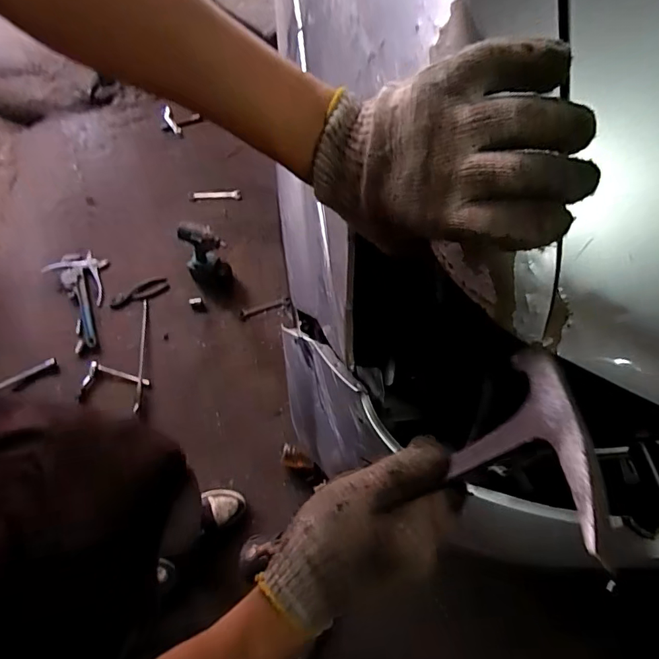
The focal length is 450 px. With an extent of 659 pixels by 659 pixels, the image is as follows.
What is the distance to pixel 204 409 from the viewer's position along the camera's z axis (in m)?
1.534

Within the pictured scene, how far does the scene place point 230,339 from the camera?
1.623m

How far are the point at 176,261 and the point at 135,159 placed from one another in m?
0.527

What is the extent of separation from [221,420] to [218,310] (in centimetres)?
39.6

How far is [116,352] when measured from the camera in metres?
1.579

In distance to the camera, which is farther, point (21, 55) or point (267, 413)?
point (21, 55)

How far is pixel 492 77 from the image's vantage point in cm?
24.3

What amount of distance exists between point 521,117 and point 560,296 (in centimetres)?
10.6

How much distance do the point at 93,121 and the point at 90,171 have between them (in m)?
0.230

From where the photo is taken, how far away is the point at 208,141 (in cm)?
198.0

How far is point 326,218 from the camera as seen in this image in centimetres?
49.3

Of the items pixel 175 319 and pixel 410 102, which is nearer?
pixel 410 102

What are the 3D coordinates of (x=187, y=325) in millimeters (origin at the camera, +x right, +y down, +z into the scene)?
(-498, -8, 1629)

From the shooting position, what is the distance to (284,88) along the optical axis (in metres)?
0.291

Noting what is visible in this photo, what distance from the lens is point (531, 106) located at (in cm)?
23.4

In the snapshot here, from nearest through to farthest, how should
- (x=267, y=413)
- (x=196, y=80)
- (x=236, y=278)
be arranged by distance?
1. (x=196, y=80)
2. (x=267, y=413)
3. (x=236, y=278)

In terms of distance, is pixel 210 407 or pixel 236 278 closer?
pixel 210 407

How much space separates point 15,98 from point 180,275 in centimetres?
117.1

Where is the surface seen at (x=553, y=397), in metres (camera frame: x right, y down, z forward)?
(0.120, 0.037, 0.236)

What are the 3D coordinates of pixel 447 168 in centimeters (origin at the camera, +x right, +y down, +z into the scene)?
(6.3, -8.5, 24.8)

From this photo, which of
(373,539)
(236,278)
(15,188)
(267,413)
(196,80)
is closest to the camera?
(373,539)

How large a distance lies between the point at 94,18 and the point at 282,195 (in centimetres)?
39.6

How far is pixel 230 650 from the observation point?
263mm
